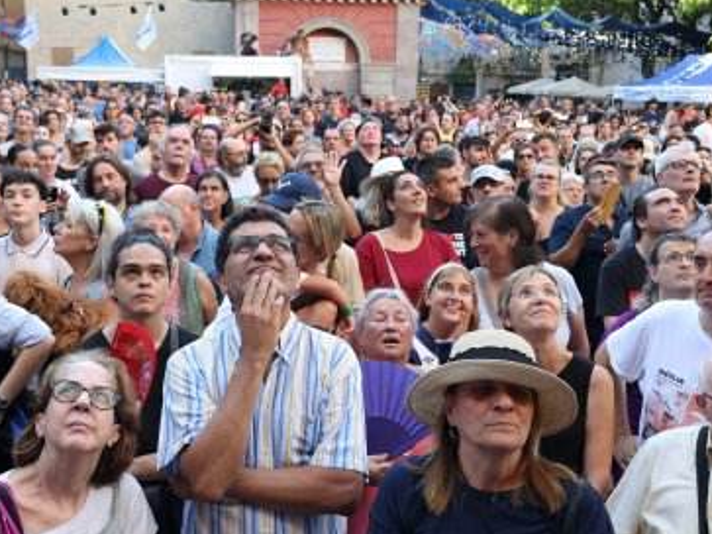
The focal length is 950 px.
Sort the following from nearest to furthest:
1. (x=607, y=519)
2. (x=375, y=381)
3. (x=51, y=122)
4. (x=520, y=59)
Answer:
(x=607, y=519) → (x=375, y=381) → (x=51, y=122) → (x=520, y=59)

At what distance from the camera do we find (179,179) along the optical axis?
7015 millimetres

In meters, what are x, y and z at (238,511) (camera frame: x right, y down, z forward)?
(-0.31, 0.65, 2.50)

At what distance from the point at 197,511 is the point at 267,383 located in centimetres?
40

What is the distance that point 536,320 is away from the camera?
3.39 m

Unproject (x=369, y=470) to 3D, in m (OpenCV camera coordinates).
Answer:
(0.04, 0.63, 2.92)

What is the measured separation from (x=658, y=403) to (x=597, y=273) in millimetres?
2411

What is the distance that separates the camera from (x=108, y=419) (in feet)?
7.97

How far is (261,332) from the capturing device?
229 cm

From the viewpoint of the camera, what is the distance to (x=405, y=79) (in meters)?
37.0

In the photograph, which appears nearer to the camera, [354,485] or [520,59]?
[354,485]

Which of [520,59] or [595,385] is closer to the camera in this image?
[595,385]

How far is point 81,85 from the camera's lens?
29.0 meters

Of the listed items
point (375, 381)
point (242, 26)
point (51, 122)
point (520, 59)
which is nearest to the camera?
point (375, 381)

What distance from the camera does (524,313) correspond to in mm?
3418

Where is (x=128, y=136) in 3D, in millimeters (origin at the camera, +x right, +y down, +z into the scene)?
(-2636, -1511, 10848)

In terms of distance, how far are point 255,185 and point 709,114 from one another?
12.4 meters

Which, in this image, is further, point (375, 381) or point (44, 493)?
point (375, 381)

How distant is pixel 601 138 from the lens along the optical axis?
13505 mm

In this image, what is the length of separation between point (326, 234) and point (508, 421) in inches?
83.3

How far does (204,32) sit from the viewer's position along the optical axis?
1552 inches

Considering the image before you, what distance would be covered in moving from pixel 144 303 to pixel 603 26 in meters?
28.2

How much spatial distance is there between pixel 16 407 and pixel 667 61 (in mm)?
32312
